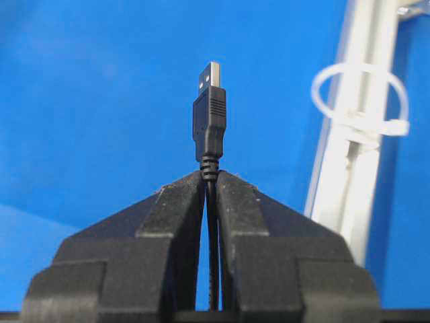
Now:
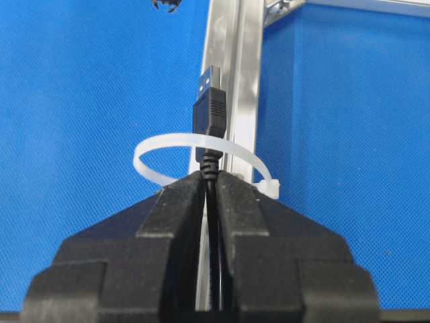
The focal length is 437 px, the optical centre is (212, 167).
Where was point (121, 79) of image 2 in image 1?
[273, 47]
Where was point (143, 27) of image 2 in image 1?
[291, 13]
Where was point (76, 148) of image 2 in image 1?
[238, 90]
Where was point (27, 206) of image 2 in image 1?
hidden
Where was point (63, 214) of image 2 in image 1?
[226, 135]
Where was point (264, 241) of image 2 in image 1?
on the gripper
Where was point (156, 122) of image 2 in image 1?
[299, 81]
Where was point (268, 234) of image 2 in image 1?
on the gripper
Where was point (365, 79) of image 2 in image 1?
out of view
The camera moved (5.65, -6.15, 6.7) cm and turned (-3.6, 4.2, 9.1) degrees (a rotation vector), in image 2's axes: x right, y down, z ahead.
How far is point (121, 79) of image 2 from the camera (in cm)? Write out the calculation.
Match in image 1: (273, 47)
Lens distortion: small
Without the rotation = (273, 47) rotated by (3.6, -4.2, -9.1) degrees = (219, 12)
Shift in x = 219 - 121 = 98 px
Pixels from centre = 219 - 212 = 7 px
Depth = (focal length * move right - pixels from centre * move ahead) / shift = (437 * 5.65 - 7 * 6.7) / 98 = (2469.05 - 46.9) / 98 = 2422.15 / 98 = 24.7 cm
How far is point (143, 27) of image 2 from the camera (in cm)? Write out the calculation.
Match in image 1: (291, 13)
Lens distortion: small
Without the rotation = (291, 13) rotated by (3.6, -4.2, -9.1) degrees = (232, -25)
Shift in x = 232 - 143 = 89 px
Pixels from centre = 232 - 212 = 20 px
Depth = (focal length * move right - pixels from centre * move ahead) / shift = (437 * 5.65 - 20 * 6.7) / 89 = (2469.05 - 134) / 89 = 2335.05 / 89 = 26.2 cm
